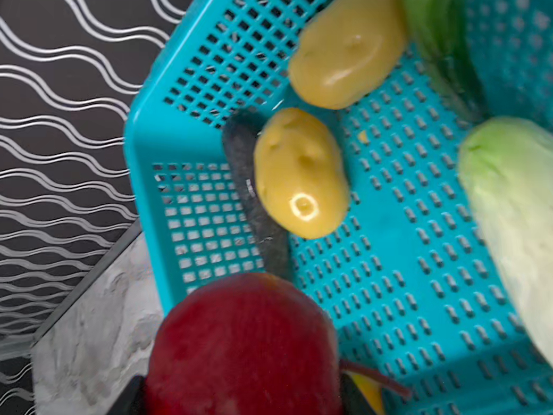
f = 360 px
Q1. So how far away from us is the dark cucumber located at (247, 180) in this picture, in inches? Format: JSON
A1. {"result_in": 11.7}

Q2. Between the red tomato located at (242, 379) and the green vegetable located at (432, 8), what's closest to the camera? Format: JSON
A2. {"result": "red tomato"}

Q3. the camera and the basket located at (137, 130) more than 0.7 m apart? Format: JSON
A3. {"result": false}

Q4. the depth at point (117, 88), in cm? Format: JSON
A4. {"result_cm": 31.8}

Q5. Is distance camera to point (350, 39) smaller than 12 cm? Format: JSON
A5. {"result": false}

